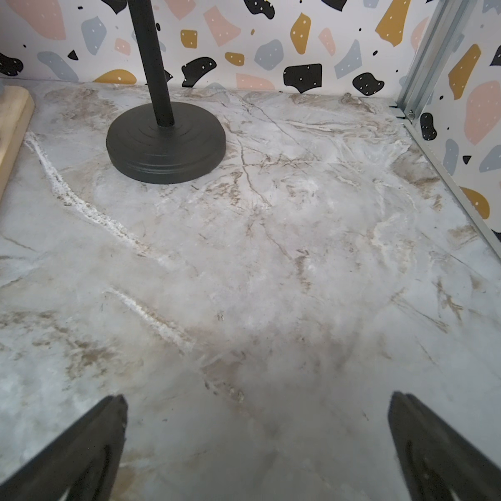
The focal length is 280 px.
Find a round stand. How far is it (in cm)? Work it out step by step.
Pixel: (159, 155)
Edges: (106, 145), (225, 140)
Span in pixels = sqrt((225 - 106)**2 + (145 - 140)**2) = 119 px
True span ~ 10.4 cm
Distance = focal length * true span / span in pixels = 280 * 10.4 / 119 = 24.5 cm
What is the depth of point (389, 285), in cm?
20.3
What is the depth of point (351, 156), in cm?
29.4
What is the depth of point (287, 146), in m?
0.293
